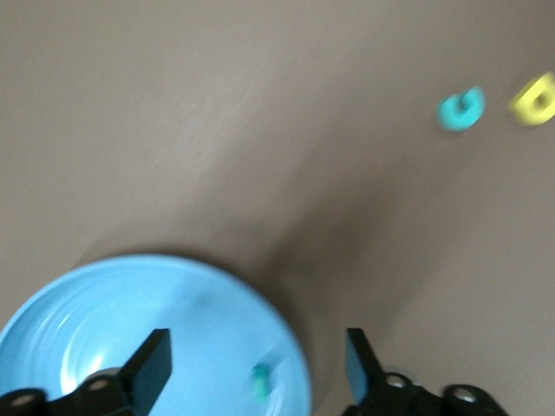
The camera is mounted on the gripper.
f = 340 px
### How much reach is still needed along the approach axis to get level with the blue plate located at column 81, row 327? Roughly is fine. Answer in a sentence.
The gripper's remaining advance to be level with the blue plate is 50 mm.

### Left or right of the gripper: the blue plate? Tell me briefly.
The blue plate lies to the gripper's left.

